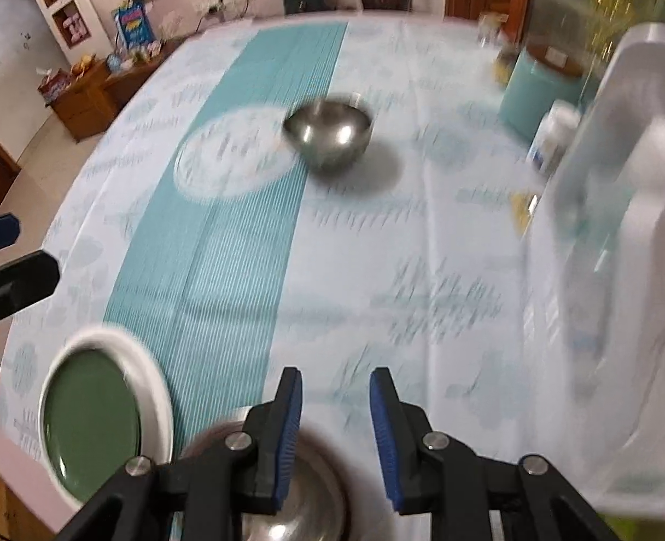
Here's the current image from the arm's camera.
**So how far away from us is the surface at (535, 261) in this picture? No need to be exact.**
Estimated at 22 centimeters.

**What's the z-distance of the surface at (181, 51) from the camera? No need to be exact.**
About 69 centimeters from the camera.

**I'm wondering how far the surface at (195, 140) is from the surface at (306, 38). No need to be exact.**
About 38 centimeters, straight-line.

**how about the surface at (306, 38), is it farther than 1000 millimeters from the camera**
No

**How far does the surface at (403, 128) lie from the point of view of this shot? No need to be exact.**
Roughly 42 centimeters.

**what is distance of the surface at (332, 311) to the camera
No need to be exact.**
It's about 31 centimeters away.

